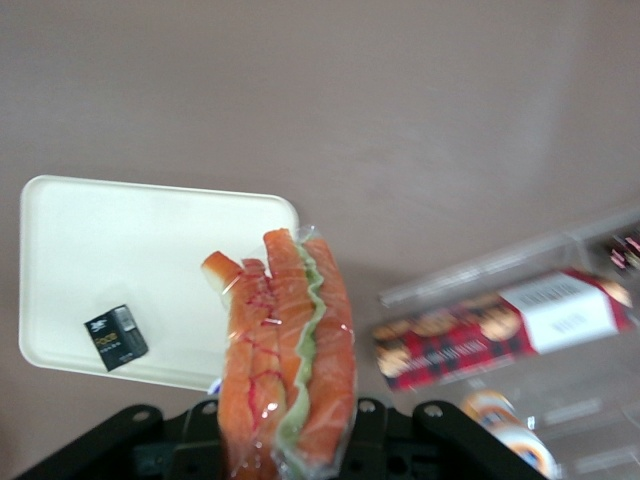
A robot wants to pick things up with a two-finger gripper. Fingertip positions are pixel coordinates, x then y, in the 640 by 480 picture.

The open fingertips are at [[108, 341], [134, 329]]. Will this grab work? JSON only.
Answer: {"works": false, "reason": "too_narrow"}

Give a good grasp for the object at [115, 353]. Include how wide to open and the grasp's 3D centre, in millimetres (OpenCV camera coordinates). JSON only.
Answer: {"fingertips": [[112, 304], [131, 365]], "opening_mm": 88, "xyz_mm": [-276, 129, 522]}

